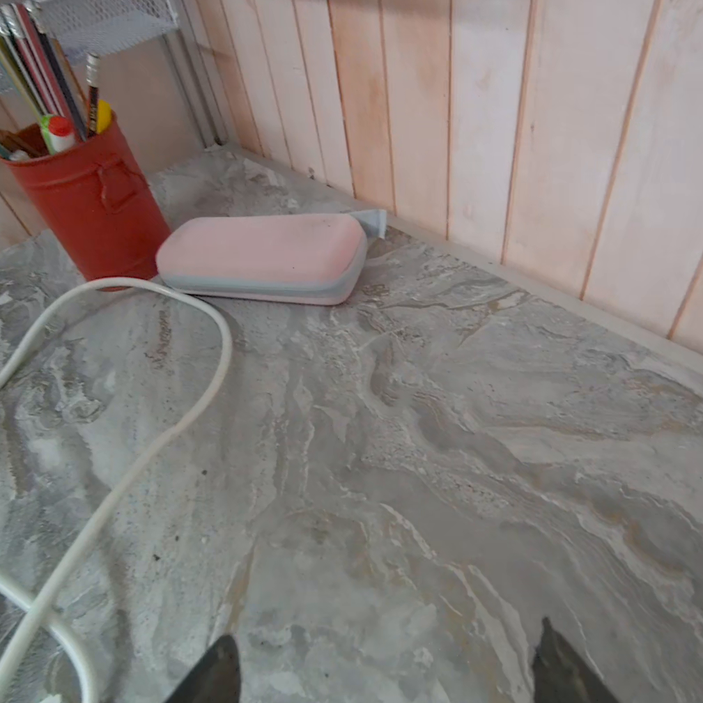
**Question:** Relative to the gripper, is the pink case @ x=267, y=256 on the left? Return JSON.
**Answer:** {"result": true}

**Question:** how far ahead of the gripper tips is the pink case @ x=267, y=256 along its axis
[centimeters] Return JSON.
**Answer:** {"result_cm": 31.1}

